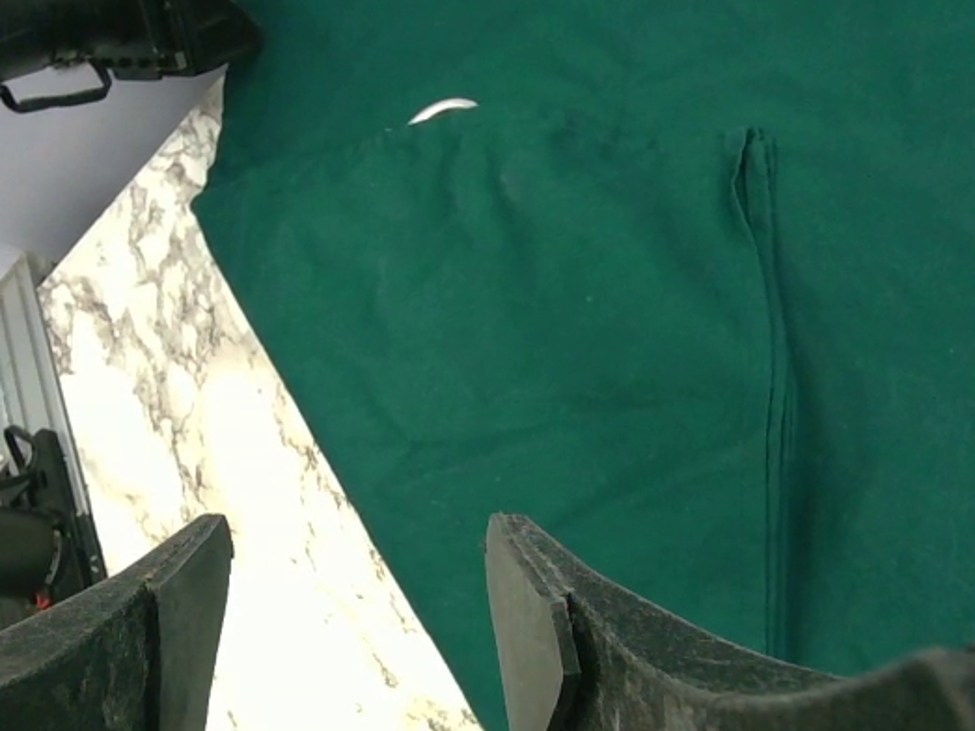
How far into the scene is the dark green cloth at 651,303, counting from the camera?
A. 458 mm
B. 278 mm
B. 278 mm
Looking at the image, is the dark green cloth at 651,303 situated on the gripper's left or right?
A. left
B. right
B. right
